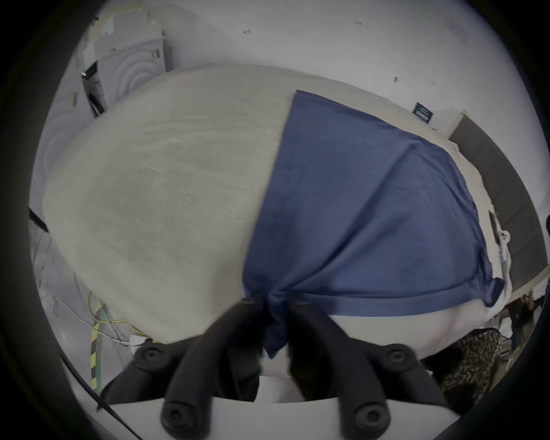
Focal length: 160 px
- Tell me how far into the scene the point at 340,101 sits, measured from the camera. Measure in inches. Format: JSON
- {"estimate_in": 14.1}
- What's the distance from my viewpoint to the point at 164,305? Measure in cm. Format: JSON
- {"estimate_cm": 10.0}
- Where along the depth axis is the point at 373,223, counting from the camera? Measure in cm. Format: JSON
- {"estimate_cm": 15.9}
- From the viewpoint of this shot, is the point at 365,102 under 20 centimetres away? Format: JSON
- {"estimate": false}
